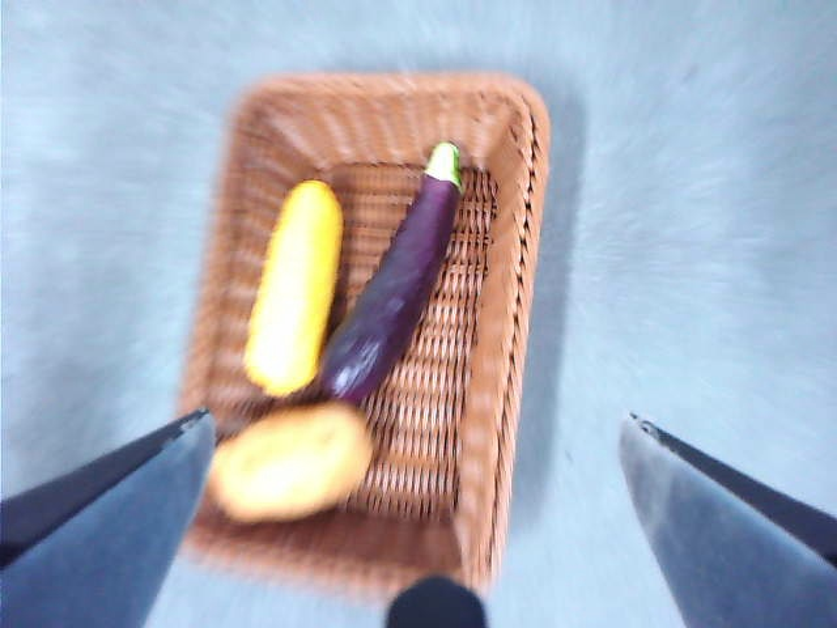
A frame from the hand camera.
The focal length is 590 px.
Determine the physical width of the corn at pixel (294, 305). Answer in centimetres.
4.4 cm
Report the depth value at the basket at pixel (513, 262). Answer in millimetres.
311 mm
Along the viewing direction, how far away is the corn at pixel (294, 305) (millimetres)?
344 mm
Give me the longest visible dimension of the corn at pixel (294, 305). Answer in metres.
0.133 m
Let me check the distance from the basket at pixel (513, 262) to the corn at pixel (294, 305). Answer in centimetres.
12.9 cm
